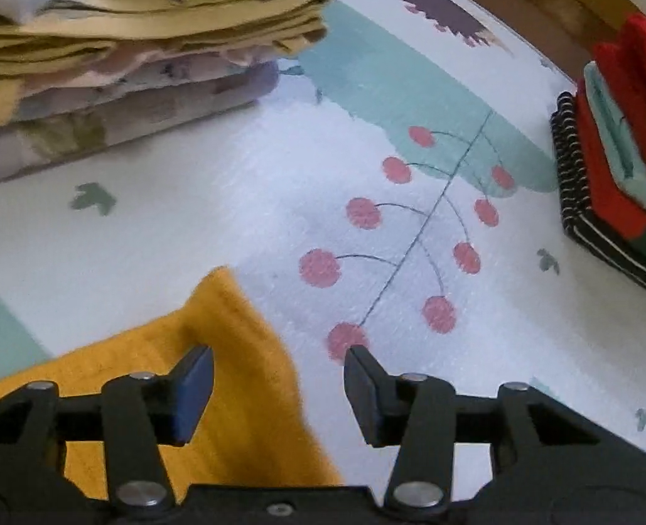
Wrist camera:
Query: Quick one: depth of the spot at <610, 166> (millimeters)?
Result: It's about 328 millimetres away.
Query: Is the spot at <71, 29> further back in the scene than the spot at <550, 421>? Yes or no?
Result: Yes
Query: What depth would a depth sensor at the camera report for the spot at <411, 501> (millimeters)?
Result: Looks like 59 millimetres.
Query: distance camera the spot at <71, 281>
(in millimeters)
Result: About 208 millimetres from the camera.
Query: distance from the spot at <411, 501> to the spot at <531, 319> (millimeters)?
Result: It's about 283 millimetres.
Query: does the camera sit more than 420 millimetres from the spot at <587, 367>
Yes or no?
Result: No
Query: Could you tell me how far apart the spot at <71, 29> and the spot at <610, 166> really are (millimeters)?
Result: approx 383 millimetres
